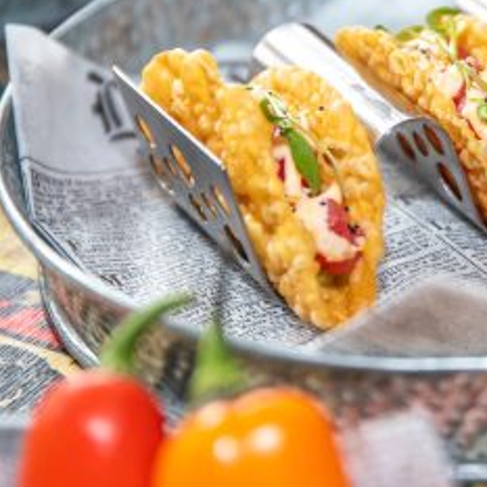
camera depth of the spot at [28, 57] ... 944 mm
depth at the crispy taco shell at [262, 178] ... 866 mm
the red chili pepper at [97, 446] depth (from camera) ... 713 mm
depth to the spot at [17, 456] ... 738 mm
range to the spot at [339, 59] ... 938 mm
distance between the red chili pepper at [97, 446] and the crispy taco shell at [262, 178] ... 171 mm
